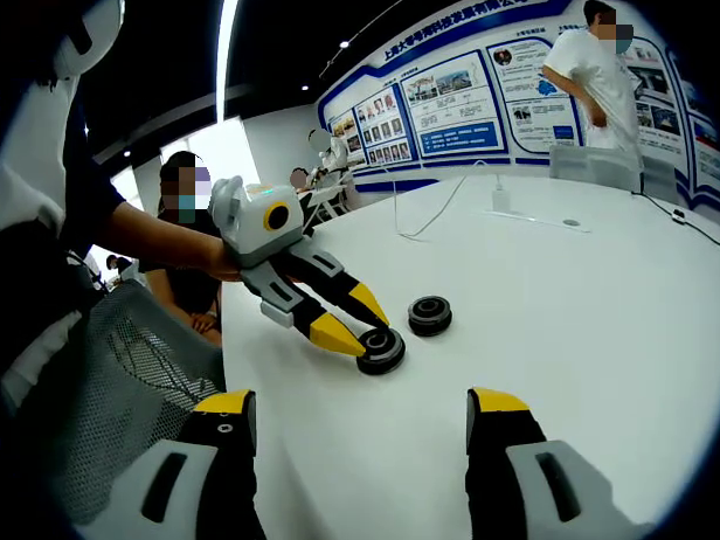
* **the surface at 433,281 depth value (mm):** 309
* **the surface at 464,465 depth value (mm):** 103
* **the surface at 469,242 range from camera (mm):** 388
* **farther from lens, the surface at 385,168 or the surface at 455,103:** surface at 385,168
